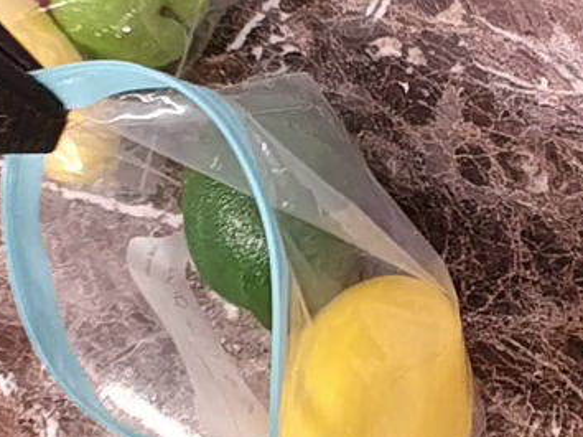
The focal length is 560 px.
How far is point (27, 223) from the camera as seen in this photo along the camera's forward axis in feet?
0.516

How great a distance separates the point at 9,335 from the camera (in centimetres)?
28.0

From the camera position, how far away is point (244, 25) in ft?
0.914

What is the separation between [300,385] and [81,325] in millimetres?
148

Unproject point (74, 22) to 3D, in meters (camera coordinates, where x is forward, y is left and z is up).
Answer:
(0.233, 0.098, 0.089)

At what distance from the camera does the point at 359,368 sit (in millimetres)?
159

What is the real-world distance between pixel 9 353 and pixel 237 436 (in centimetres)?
14.1

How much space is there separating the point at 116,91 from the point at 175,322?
0.143 meters

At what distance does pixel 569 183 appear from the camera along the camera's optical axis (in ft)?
0.708

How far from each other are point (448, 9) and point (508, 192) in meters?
0.094

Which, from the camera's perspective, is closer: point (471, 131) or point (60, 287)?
point (471, 131)

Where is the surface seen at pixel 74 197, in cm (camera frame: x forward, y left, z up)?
(28.5, 11.5, 1.2)

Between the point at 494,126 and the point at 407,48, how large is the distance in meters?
0.055

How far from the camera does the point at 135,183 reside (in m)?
0.271

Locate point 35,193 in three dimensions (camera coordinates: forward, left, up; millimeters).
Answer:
(157, 76, 8)

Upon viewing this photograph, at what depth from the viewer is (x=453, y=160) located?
232 mm

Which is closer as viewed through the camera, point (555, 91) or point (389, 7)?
point (555, 91)

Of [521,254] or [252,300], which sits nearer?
[252,300]

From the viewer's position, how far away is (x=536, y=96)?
228 mm

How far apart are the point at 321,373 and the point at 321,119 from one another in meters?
0.125

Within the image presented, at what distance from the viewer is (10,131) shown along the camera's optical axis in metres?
0.136

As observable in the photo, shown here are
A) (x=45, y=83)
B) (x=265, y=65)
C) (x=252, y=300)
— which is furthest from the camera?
(x=265, y=65)

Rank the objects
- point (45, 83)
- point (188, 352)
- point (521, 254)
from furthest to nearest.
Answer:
point (188, 352) > point (521, 254) > point (45, 83)
